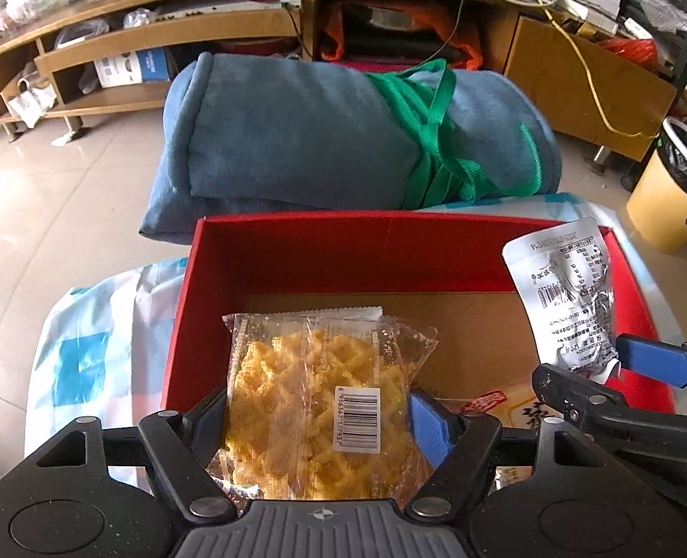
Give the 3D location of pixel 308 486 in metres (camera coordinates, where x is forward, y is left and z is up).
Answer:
(0.116, 0.012, -0.072)

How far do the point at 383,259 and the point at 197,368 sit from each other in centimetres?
13.0

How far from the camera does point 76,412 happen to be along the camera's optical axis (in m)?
0.202

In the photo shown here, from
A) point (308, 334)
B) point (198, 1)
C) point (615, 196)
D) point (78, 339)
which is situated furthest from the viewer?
point (615, 196)

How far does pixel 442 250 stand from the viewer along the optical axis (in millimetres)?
236

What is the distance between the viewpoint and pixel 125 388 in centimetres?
21.2

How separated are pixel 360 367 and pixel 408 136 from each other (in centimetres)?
22.3

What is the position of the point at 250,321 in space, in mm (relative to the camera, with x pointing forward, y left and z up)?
(136, 34, -15)

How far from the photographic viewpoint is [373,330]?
0.142 metres

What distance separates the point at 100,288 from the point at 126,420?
0.377 ft

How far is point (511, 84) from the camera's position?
0.351m

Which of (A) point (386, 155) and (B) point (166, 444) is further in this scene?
(A) point (386, 155)

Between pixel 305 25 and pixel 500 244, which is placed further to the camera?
pixel 305 25

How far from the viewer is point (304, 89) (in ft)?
0.907

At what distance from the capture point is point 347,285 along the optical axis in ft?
0.840

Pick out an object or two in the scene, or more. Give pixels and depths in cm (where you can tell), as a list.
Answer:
- yellow waste bin [672,190]
- blue-and-white checked cloth [87,352]: 22.7 cm
- red box [324,251]: 23.3 cm

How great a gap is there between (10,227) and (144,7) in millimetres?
611

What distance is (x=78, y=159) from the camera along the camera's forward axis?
785 mm
